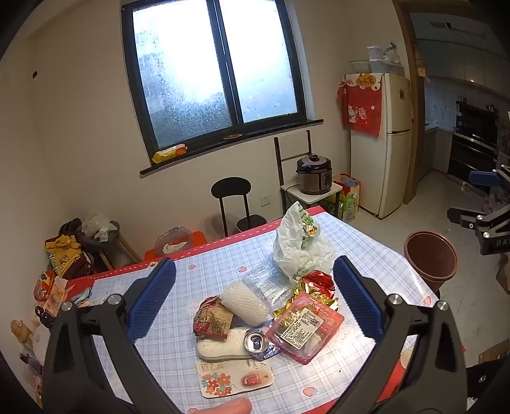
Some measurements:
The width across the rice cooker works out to 26.7 centimetres.
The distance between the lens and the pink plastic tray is 33.1 centimetres.
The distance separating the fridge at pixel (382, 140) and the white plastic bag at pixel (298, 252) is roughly 147.1 centimetres.
